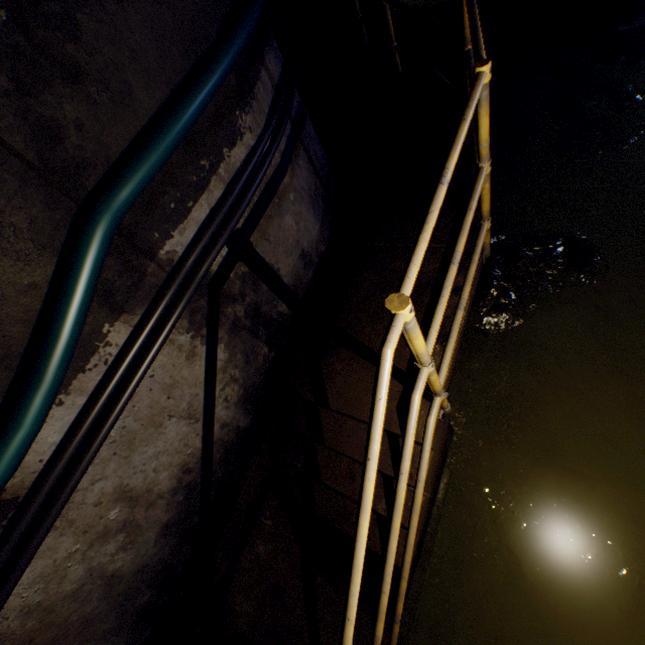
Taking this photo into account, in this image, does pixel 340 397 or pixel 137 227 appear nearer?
pixel 137 227

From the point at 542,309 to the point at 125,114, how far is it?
11.2 feet

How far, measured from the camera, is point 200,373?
2164mm

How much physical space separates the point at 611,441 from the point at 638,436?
17 cm

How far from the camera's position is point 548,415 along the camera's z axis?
2.59 metres

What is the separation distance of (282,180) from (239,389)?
5.38 feet

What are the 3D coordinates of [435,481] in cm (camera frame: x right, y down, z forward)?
(84, 117, 238)

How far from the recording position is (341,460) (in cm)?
246

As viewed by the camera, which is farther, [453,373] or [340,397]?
[453,373]

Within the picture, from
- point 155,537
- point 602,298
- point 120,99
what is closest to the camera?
point 120,99

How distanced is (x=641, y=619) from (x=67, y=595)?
330 centimetres

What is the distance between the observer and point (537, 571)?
7.25 feet

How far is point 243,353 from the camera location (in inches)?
97.1

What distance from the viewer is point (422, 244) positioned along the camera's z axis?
3.70ft

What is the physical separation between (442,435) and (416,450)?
286 millimetres

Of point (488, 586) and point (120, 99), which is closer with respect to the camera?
point (120, 99)

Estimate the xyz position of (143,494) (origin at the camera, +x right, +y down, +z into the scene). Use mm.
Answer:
(-1099, 1055, 1980)

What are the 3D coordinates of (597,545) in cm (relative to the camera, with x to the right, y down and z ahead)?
(183, 149, 215)

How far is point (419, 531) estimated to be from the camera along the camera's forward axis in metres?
2.20

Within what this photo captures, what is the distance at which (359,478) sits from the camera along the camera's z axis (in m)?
2.34

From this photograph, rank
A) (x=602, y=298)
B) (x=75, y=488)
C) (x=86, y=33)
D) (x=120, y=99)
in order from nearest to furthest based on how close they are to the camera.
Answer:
(x=86, y=33) < (x=120, y=99) < (x=75, y=488) < (x=602, y=298)

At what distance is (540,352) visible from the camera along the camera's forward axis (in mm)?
2828

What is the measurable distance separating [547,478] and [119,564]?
9.71 feet
